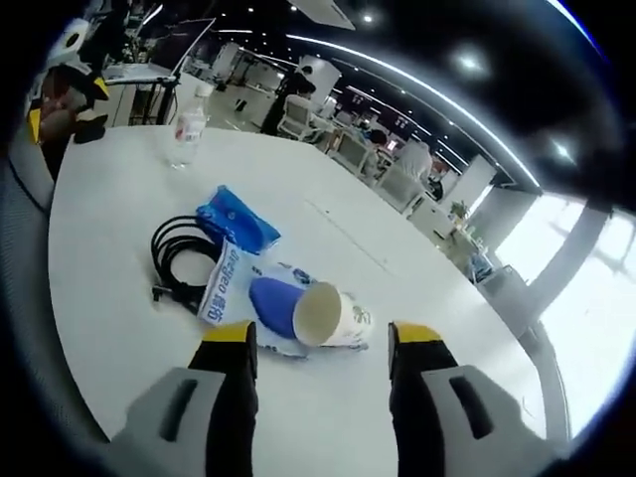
Input: How much distance lies between the spot at (375, 252) and the spot at (429, 257), point to point?
a) 0.37 m
b) 0.54 m
Output: a
Input: Taking depth into account, what's the distance between the spot at (331, 58) and the spot at (267, 227)?
a) 6.32 m
b) 12.01 m
c) 22.84 m
d) 43.42 m
Output: a
Input: Report the depth value at the spot at (331, 58).
a) 4.30 m
b) 8.43 m
c) 16.54 m
Output: a
Input: Can you tell if the spot at (429, 257) is closer to the camera than the spot at (375, 252)?
a) No
b) Yes
Output: a
